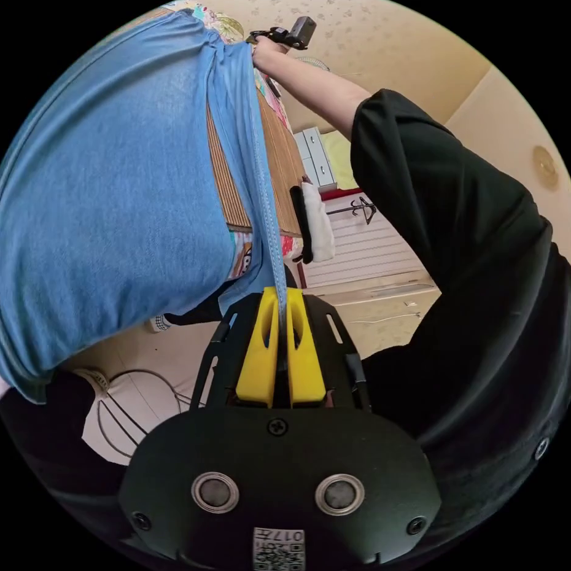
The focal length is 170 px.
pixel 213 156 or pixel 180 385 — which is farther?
pixel 180 385

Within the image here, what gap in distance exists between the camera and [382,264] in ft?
8.955

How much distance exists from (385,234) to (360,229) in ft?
1.457

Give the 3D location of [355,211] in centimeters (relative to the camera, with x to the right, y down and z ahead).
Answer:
(114.0, -121.3, 254.6)

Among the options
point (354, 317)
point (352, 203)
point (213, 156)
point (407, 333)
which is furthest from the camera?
point (352, 203)

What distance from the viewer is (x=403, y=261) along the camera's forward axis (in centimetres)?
259.7

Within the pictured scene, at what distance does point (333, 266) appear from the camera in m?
3.024

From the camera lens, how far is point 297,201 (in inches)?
32.97

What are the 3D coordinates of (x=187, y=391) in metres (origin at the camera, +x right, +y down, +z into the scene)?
(-0.520, 0.551, 0.720)

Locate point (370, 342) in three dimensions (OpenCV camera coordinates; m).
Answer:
(0.623, 0.411, 1.132)

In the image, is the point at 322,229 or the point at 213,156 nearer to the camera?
the point at 213,156

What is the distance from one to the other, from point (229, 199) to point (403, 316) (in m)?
1.643

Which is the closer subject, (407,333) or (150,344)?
(150,344)

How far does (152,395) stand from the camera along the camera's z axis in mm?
544

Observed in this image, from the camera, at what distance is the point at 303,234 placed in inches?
35.07

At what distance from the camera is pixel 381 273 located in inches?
109.57

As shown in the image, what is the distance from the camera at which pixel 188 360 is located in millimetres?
788

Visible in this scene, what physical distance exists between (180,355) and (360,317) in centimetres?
153.1

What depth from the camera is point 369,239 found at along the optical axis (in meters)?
2.663

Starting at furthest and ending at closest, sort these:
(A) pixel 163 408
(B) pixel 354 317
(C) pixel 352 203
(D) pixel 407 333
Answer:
(C) pixel 352 203 > (B) pixel 354 317 > (D) pixel 407 333 > (A) pixel 163 408

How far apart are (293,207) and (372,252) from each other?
2.415 meters

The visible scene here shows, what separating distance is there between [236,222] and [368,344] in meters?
1.192

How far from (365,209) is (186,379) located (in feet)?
9.908
